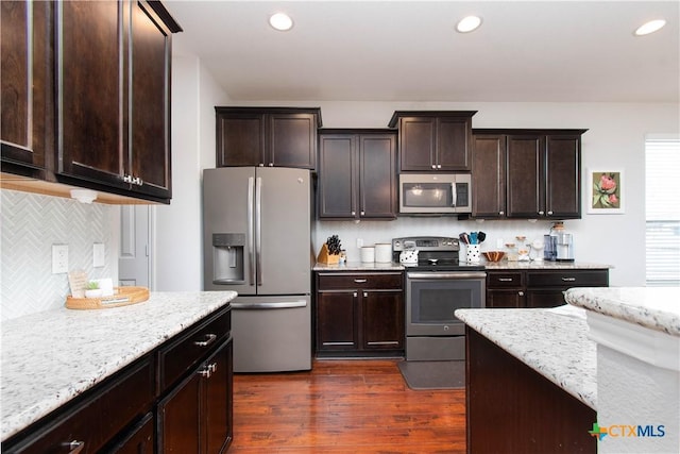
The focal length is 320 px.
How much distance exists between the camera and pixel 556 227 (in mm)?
3727

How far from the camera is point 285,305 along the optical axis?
280cm

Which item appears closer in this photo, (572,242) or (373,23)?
(373,23)

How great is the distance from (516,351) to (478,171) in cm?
291

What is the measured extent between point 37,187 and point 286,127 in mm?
2284

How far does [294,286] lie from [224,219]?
844 mm

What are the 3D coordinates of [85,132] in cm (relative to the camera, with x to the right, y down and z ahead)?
(-86, -32, 108)

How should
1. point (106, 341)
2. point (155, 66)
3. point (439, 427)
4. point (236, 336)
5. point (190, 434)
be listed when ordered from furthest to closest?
point (236, 336) → point (439, 427) → point (155, 66) → point (190, 434) → point (106, 341)

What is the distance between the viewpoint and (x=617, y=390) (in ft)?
1.55

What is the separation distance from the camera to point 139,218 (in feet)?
9.37

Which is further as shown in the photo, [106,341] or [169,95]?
[169,95]

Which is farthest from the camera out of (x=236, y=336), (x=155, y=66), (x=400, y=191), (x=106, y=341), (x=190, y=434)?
(x=400, y=191)

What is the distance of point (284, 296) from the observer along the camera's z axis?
282 centimetres

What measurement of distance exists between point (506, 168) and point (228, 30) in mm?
2970

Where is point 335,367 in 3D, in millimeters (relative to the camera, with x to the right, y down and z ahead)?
(-44, 1302, 2957)

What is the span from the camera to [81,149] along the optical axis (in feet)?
3.46

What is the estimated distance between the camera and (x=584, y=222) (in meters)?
3.83

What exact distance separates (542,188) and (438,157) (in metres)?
1.23

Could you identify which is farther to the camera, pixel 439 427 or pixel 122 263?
pixel 122 263

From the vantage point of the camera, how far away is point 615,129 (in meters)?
3.86

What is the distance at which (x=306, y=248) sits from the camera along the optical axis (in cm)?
283

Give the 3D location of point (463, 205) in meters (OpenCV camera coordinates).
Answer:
(1.31, -0.23, 3.38)

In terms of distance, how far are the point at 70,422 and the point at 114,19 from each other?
4.50ft
